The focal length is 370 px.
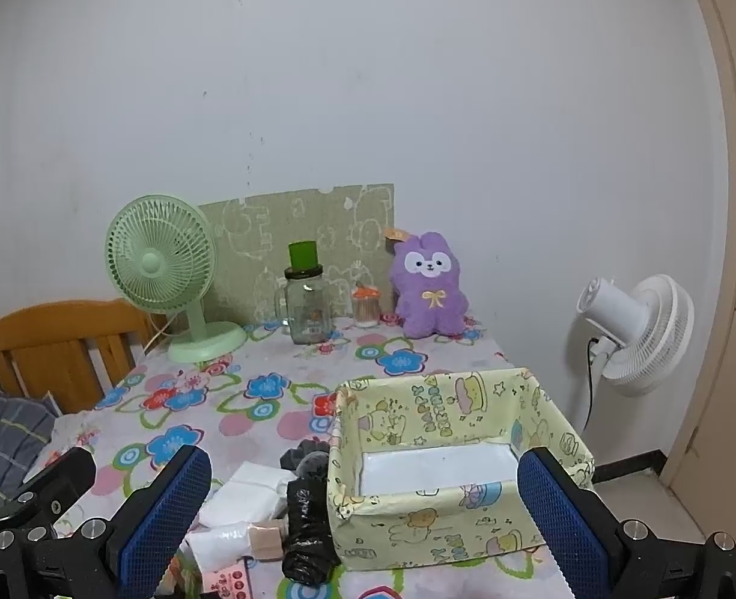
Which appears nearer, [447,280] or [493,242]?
[447,280]

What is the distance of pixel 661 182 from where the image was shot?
737mm

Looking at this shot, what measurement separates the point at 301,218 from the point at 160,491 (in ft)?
2.390

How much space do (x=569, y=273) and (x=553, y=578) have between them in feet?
2.465

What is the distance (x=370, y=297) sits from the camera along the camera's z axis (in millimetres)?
713

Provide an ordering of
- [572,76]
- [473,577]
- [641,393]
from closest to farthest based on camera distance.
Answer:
[473,577] → [641,393] → [572,76]

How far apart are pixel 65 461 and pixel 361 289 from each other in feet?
2.101

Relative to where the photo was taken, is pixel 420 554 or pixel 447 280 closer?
pixel 420 554

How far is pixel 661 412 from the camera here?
975 millimetres

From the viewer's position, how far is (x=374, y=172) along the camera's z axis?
74.1cm

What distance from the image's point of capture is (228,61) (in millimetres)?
648

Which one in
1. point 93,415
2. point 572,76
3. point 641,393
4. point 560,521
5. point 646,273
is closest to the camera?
point 560,521

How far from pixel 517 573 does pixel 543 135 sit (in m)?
0.822

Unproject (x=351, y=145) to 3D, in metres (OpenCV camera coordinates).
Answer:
(-0.032, -0.321, 0.722)

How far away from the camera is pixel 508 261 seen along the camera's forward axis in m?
0.802

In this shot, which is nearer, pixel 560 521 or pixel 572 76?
pixel 560 521

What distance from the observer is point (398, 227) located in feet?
2.546

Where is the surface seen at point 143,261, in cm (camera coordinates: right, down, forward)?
(-37.1, -7.2, 53.4)

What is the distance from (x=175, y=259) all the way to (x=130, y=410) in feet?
0.851

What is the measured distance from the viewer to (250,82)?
668 millimetres

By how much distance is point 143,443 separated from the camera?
41.2cm

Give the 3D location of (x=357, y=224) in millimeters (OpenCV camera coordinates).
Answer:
(-21, -158, 772)

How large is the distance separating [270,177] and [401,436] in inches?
23.50
